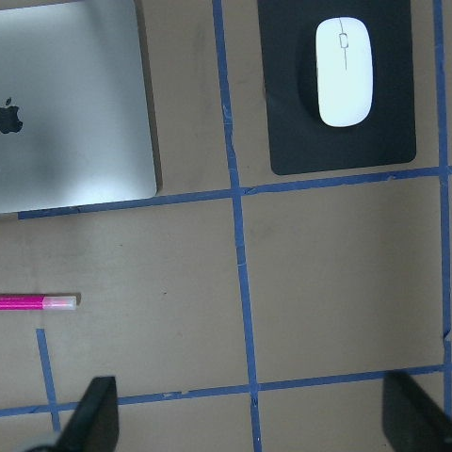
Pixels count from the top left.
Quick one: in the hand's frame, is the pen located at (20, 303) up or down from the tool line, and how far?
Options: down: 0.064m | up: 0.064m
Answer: down: 0.064m
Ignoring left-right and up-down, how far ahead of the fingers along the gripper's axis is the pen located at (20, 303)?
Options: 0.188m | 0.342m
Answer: 0.342m
